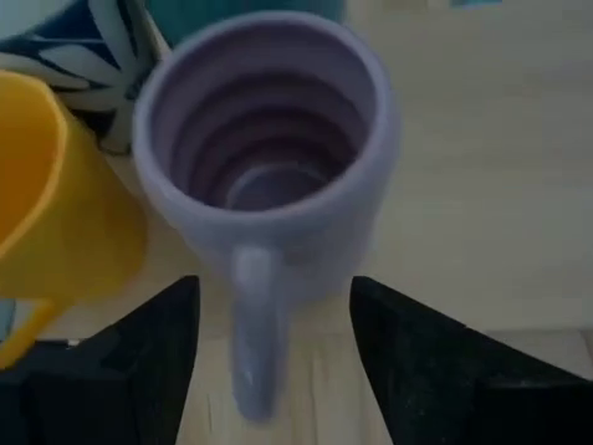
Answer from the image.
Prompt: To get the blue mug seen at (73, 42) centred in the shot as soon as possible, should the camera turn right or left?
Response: Left

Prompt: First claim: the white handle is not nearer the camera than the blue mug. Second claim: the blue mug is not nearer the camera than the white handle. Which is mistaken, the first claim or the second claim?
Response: The first claim

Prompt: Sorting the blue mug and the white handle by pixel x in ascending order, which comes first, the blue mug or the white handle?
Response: The blue mug

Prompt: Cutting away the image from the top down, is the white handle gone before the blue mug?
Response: No

